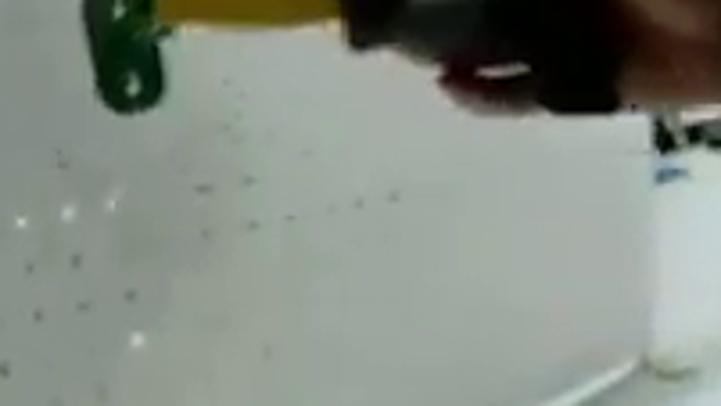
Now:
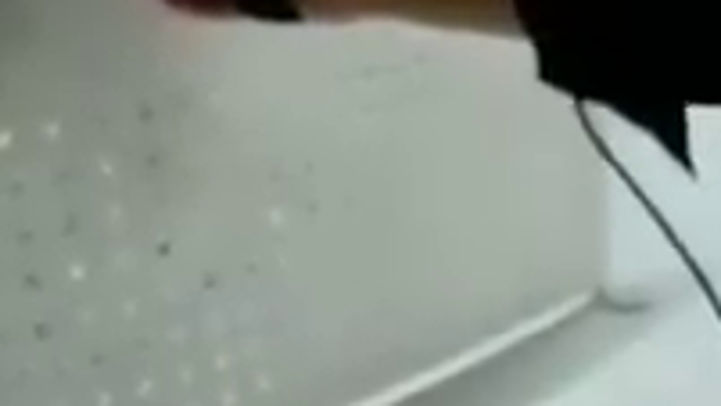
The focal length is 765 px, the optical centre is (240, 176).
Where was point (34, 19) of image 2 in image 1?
[97, 96]
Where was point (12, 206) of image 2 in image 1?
[74, 275]
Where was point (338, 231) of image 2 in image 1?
[391, 302]
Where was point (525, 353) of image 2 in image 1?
out of view
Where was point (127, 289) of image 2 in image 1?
[184, 356]
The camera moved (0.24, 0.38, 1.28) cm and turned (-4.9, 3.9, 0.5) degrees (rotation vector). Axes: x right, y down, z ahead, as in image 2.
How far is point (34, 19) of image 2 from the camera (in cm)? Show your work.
Match in image 1: (97, 96)
Lens distortion: too large to triangulate
Depth ≈ 37.6 cm
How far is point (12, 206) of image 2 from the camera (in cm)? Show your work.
Match in image 1: (74, 275)
Lens distortion: small
Corrected for the turn = (74, 275) rotated by (4.9, -3.9, -0.5) degrees = (21, 212)
Disparity in x = 21 - 12 = 9 px, too small to triangulate
Depth ≈ 38.1 cm
